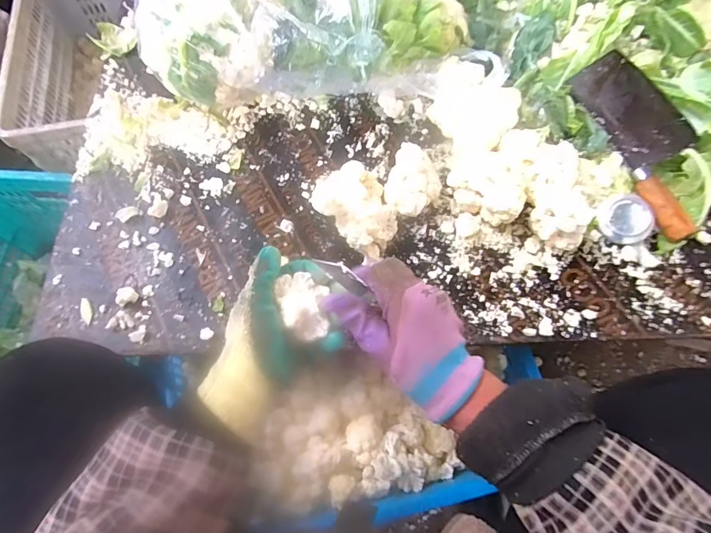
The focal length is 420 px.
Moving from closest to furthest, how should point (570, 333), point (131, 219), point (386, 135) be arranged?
point (570, 333) → point (131, 219) → point (386, 135)

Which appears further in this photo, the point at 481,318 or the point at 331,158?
the point at 331,158

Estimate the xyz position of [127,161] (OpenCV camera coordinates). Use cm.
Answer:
(-33.2, -15.3, 59.2)

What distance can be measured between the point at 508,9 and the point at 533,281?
47.5 cm

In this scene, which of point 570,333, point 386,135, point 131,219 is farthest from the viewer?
point 386,135

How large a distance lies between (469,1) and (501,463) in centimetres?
69.0

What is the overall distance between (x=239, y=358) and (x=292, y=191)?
0.975 feet

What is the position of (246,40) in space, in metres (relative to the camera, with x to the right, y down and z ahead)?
(-0.144, -0.297, 0.540)

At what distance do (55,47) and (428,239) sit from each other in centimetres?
107.4

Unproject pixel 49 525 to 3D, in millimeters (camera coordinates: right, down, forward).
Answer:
(-231, 195, 305)

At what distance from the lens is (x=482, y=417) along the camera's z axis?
31.3 cm

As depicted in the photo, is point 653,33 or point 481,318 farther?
point 653,33

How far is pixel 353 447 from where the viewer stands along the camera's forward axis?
551 mm

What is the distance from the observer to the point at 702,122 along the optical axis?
0.55 metres

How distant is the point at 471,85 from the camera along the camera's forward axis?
60.3 centimetres

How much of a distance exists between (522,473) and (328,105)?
542mm

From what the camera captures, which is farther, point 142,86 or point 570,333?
point 142,86

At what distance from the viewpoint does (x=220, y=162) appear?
58.9cm

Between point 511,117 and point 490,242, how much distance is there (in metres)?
0.18

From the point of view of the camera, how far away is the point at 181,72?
0.53 m

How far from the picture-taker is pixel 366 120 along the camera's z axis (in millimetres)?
629

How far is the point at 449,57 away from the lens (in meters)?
0.63

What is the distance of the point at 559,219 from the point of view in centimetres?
51.1
